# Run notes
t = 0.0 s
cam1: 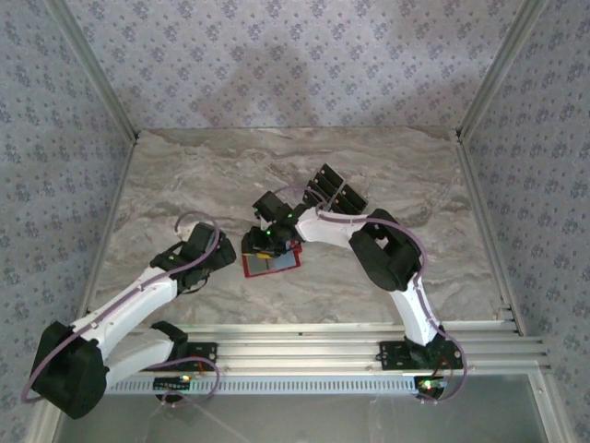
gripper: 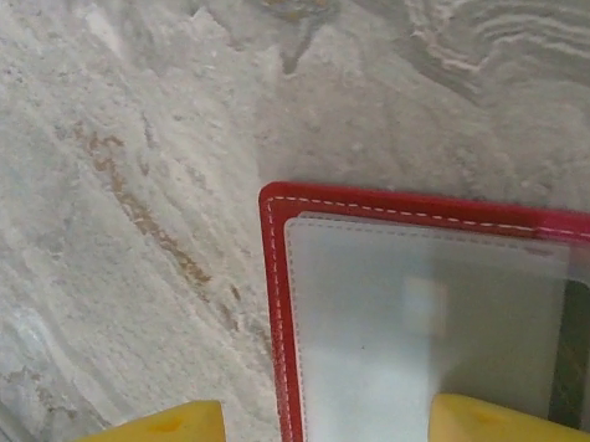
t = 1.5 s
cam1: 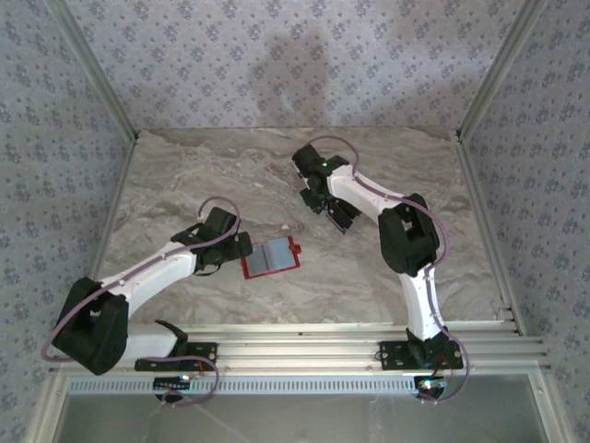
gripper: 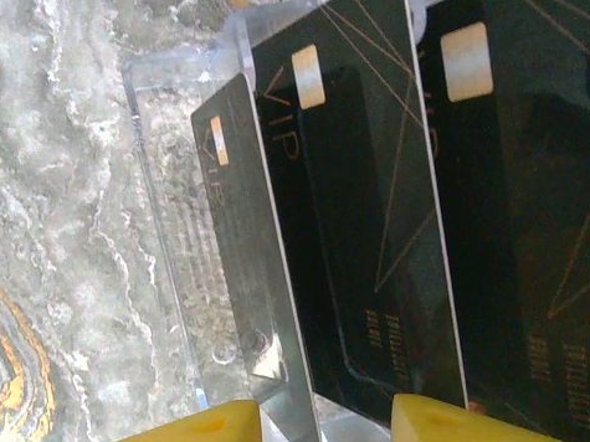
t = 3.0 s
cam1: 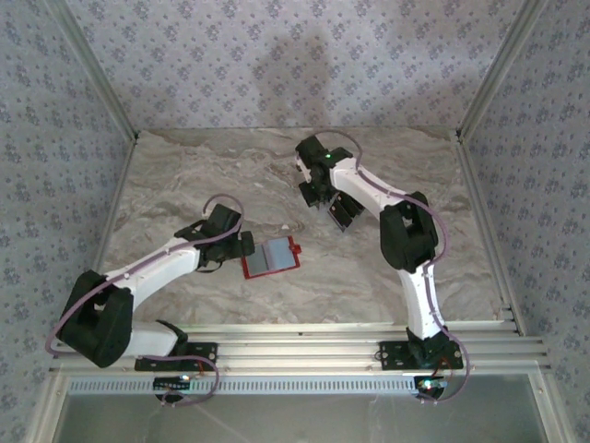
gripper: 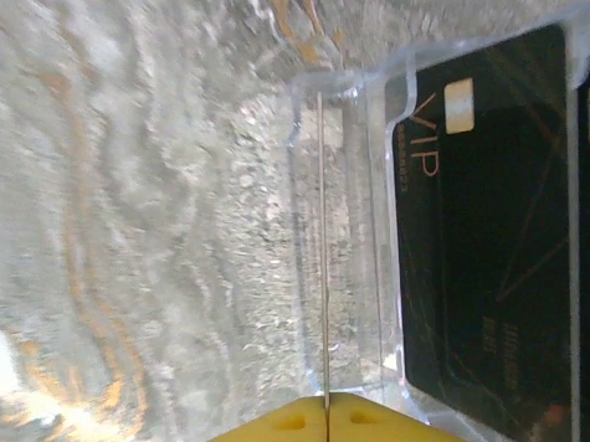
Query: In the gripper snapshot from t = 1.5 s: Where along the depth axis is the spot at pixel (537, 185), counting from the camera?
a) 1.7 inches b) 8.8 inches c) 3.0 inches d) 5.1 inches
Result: c
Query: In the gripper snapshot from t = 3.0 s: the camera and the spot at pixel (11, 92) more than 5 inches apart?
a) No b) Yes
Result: b
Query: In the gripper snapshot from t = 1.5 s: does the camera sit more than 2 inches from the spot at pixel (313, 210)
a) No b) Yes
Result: b
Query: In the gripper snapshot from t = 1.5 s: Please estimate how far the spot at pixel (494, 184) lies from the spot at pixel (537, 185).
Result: 0.3 inches
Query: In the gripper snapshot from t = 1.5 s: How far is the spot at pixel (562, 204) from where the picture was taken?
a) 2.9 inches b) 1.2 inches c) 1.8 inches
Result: a
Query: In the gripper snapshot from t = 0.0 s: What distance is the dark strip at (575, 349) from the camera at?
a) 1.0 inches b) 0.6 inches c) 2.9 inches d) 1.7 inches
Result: c
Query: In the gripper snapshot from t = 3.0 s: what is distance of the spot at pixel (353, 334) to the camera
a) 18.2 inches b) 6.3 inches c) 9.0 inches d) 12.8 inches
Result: b
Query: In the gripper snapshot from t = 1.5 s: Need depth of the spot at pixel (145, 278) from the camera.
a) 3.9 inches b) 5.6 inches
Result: b
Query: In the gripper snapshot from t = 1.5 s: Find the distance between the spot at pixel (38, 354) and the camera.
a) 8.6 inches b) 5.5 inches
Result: b
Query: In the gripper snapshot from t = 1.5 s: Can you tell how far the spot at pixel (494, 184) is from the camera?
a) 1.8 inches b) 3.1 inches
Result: b
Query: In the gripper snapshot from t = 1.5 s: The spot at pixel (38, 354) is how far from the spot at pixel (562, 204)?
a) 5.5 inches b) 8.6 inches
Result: a
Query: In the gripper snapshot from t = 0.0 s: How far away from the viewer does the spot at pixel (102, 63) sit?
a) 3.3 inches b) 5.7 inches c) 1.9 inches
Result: b
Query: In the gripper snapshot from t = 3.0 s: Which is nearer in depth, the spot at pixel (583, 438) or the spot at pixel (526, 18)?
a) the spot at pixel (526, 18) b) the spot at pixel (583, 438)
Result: b
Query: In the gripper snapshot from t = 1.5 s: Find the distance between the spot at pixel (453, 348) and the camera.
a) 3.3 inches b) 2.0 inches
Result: a
